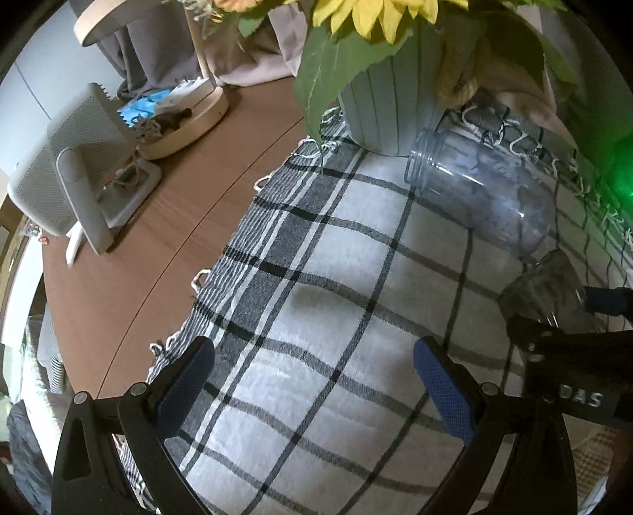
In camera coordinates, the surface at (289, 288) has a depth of 17 cm.
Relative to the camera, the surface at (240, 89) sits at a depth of 32 cm.
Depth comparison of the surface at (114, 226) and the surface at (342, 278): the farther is the surface at (114, 226).
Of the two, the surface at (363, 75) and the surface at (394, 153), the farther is the surface at (394, 153).
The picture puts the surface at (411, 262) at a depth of 17 cm.
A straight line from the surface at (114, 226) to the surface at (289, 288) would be 25 cm long.
